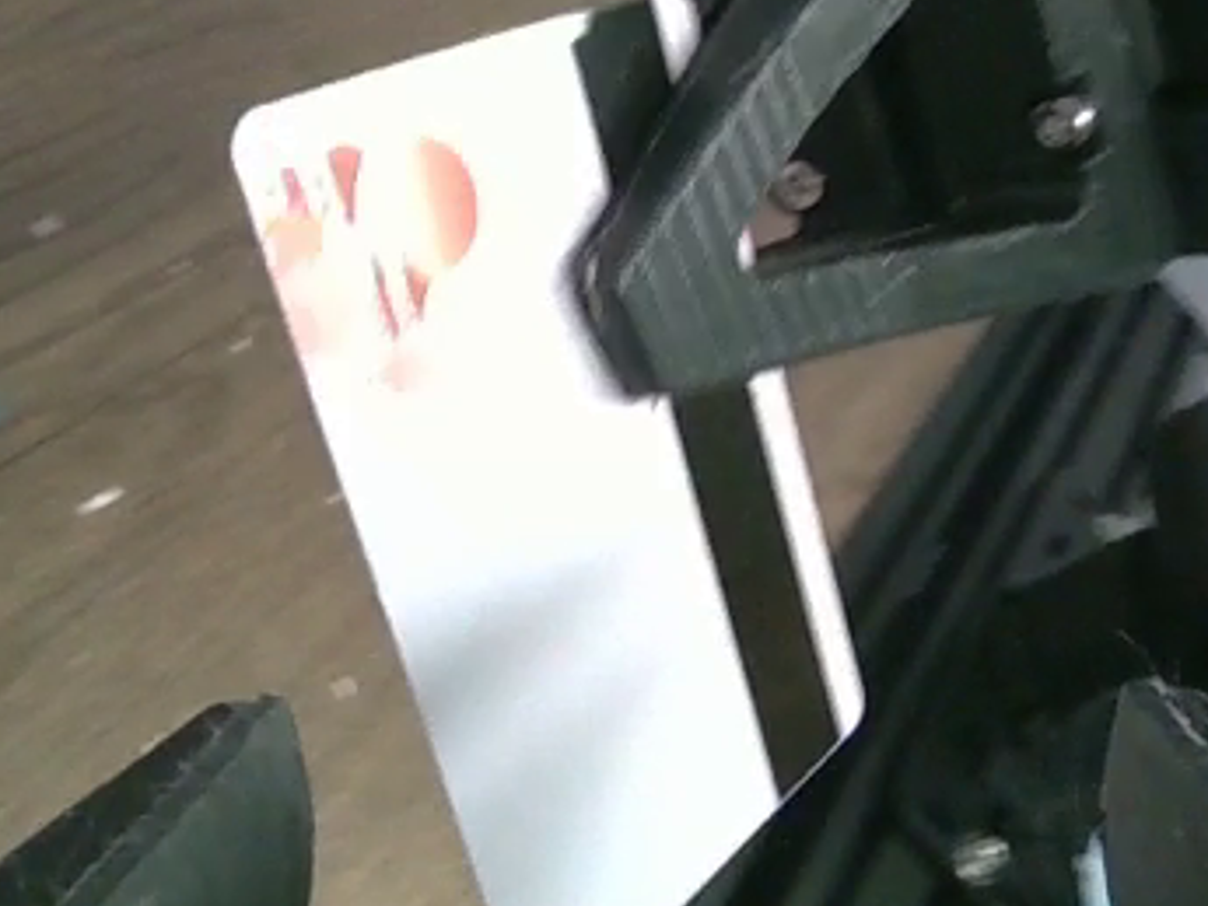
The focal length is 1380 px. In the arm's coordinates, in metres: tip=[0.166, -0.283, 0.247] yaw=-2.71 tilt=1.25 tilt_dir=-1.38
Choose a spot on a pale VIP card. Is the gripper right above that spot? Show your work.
Pale VIP card: pixel (604, 571)
Going straight down, the gripper lands at: (481, 901)
Gap right in the image: about 0.003 m
Gap up in the image: about 0.028 m
Image right, in the arm's axes = (cos(yaw), sin(yaw)) = (cos(-2.71), sin(-2.71)) = (-0.908, -0.418)
Image up, in the arm's axes = (-sin(yaw), cos(yaw)) = (0.418, -0.908)
Move = gap right * image right + gap up * image up = 0.003 * (-0.908, -0.418) + 0.028 * (0.418, -0.908) = (0.009, -0.027) m
Goal = tip + move = (0.166, -0.283) + (0.009, -0.027) = (0.175, -0.310) m
Distance to move = sqrt(0.009^2 + (-0.027)^2) = 0.028 m
Lined up (within 0.02 m)? 0.028 >= 0.02, so no
